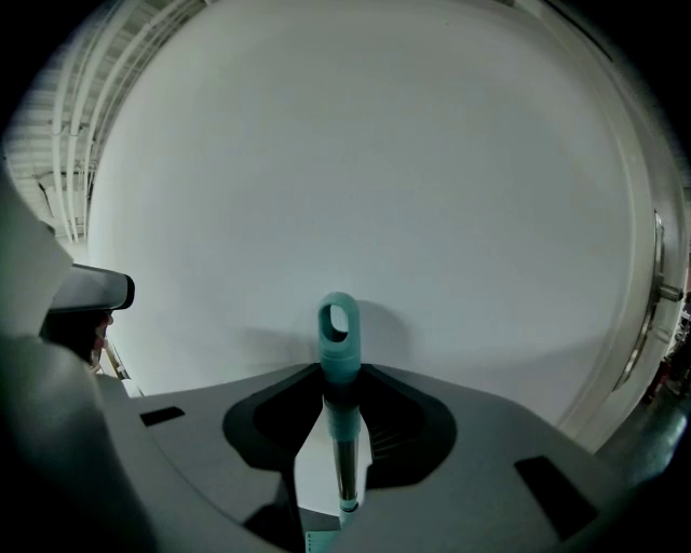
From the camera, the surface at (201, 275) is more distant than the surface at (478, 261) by 41 millimetres.
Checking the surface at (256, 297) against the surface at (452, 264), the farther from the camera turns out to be the surface at (256, 297).
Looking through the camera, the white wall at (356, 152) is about 76 millimetres away.
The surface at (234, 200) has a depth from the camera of 95 millimetres.
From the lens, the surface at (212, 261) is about 109 millimetres away.
